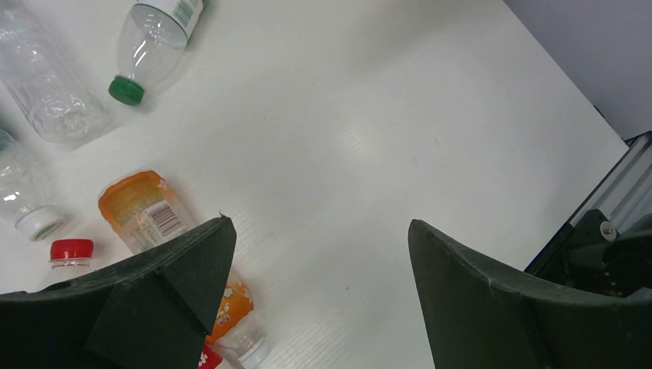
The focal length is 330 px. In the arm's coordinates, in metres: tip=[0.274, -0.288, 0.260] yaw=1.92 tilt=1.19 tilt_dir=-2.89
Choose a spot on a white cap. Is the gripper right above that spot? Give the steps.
White cap: at (39, 223)
Spot straight below the gripper: (278, 262)
Gap right in the image: about -0.225 m
Gap up in the image: about 0.028 m
Image right, in the arm's axes = (cos(yaw), sin(yaw)) = (cos(1.92), sin(1.92)) = (-0.342, 0.940)
Image up, in the arm's axes = (-sin(yaw), cos(yaw)) = (-0.940, -0.342)
Move = gap right * image right + gap up * image up = -0.225 * (-0.342, 0.940) + 0.028 * (-0.940, -0.342) = (0.051, -0.221) m
Goal = tip + move = (0.274, -0.288) + (0.051, -0.221) = (0.325, -0.509) m
Length of the move = sqrt(0.051^2 + (-0.221)^2) = 0.227 m
Lined up (within 0.02 m)? 0.227 >= 0.02, so no
